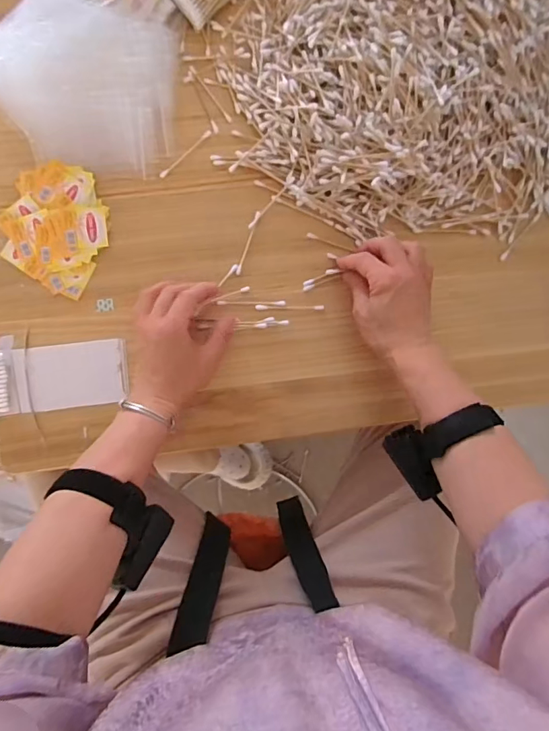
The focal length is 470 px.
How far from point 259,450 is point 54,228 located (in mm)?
545

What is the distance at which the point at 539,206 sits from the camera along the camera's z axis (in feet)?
1.666

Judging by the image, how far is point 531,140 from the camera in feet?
1.582

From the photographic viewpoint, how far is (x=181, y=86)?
0.485 m

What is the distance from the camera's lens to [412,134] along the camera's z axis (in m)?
0.472

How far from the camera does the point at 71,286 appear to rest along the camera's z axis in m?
0.463

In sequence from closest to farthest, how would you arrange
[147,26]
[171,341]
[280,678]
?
1. [280,678]
2. [171,341]
3. [147,26]

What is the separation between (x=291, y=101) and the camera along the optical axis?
467 mm

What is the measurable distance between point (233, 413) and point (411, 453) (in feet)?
0.569

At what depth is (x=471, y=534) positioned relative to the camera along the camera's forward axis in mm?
360

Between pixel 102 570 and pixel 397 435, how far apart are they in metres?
0.271

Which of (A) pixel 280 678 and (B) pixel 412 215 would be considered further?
(B) pixel 412 215

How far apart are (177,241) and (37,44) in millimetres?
214

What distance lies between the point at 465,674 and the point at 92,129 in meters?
0.539

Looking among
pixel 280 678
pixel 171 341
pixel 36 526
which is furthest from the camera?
pixel 171 341

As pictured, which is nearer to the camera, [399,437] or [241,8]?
[399,437]

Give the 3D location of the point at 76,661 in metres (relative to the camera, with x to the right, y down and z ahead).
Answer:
(-0.122, 0.182, 0.284)

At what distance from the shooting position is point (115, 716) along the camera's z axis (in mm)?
250

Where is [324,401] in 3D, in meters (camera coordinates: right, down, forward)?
(0.049, 0.035, 0.459)

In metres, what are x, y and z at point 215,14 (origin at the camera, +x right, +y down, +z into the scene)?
(-0.062, -0.367, 0.496)

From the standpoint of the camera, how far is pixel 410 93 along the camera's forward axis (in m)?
0.467

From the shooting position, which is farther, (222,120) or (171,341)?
(222,120)

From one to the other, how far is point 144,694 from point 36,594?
9.1 centimetres
